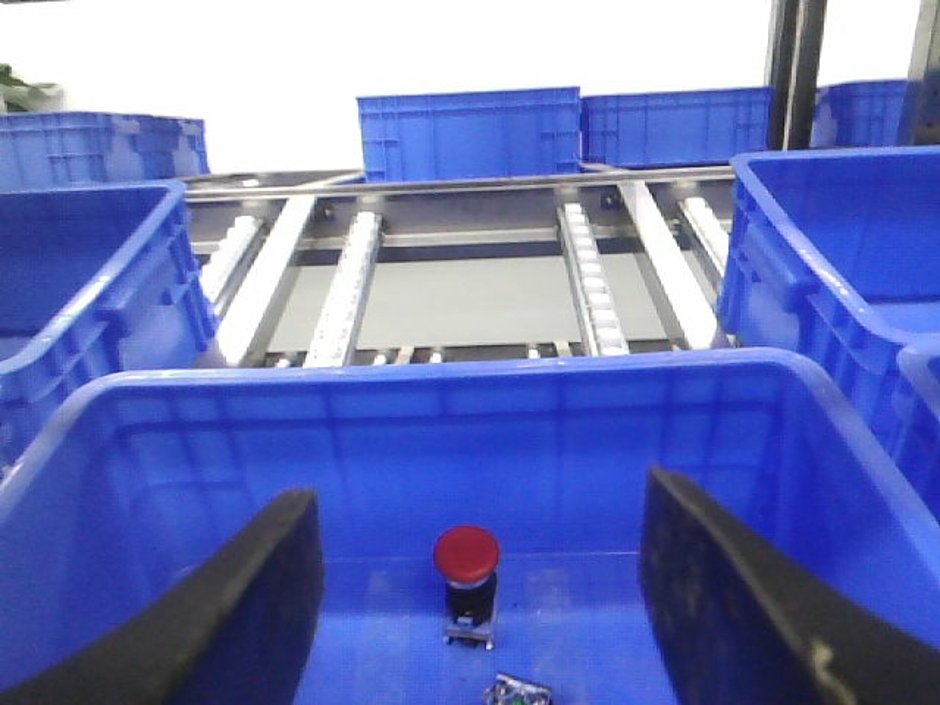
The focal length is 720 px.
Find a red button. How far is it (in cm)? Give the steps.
Location: (464, 550)
Endpoints: (434, 554), (498, 554)
Size in pixels = 498 - 434 = 64 px
Real size ≈ 3.7 cm
Distance from the camera = focal length × real size / size in pixels = 720 × 3.7 / 64 = 41.6 cm
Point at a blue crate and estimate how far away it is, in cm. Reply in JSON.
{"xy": [696, 125], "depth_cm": 172.9}
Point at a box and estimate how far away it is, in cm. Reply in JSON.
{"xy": [47, 147], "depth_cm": 143.2}
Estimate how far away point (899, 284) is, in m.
0.752
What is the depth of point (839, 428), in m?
0.366
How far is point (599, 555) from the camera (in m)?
0.501
